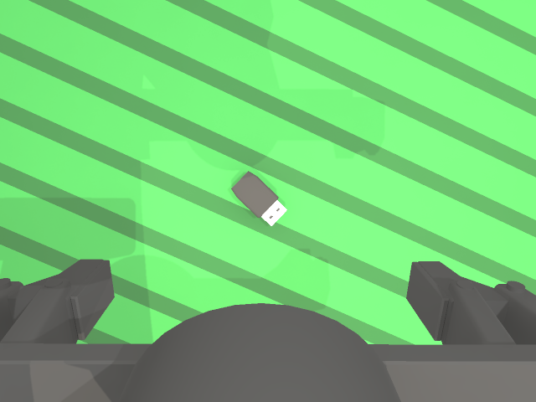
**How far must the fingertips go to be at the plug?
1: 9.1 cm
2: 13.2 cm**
1

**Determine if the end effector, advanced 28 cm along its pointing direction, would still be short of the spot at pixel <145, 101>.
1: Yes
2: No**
2

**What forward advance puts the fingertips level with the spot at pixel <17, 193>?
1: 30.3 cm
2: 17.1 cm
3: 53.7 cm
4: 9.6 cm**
4

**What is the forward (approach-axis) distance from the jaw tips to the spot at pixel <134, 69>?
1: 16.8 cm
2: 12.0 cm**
2

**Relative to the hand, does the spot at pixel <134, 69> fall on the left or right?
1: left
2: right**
1

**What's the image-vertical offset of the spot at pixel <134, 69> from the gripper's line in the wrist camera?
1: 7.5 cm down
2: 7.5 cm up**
2

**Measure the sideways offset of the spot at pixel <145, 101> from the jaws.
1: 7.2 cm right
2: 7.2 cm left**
2

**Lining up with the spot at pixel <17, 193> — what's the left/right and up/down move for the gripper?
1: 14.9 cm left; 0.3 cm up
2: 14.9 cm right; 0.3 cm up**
1

